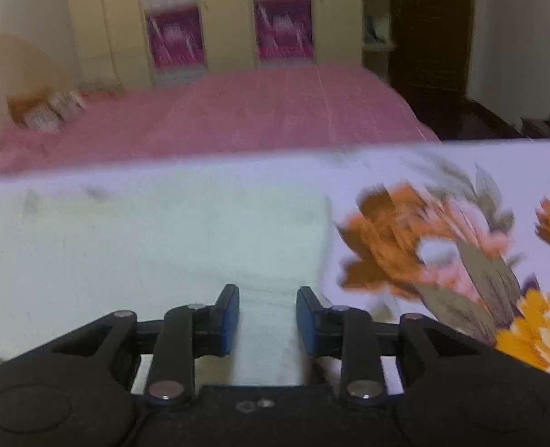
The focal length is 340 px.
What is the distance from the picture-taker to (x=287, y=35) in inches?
81.09

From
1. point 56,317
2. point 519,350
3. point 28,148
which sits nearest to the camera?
point 519,350

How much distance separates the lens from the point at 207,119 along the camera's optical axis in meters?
1.152

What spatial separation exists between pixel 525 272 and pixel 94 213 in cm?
33.8

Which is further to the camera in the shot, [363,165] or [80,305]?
[363,165]

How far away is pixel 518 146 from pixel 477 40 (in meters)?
3.090

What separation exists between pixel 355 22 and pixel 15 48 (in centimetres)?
219.7

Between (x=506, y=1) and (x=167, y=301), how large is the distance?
310.9 centimetres

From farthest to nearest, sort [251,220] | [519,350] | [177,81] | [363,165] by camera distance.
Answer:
[177,81], [363,165], [251,220], [519,350]

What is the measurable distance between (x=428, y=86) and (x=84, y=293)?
320.3 centimetres

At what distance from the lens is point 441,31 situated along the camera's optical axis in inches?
92.85

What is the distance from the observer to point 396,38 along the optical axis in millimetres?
2426

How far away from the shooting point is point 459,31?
7.658 feet

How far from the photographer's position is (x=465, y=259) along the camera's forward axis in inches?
7.63

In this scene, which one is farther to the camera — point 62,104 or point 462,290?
point 62,104

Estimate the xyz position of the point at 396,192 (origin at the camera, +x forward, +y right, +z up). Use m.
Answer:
(0.258, 0.098, 0.025)

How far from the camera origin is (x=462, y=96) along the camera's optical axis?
8.970ft

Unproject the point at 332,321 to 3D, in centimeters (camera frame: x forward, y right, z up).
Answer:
(9.9, 1.8, -3.0)

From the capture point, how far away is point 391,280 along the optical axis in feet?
0.624

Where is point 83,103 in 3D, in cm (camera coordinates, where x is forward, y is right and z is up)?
(169.7, -115.1, 71.7)

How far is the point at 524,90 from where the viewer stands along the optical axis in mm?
1958

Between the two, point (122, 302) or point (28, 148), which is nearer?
point (122, 302)

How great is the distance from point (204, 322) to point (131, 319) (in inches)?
0.86
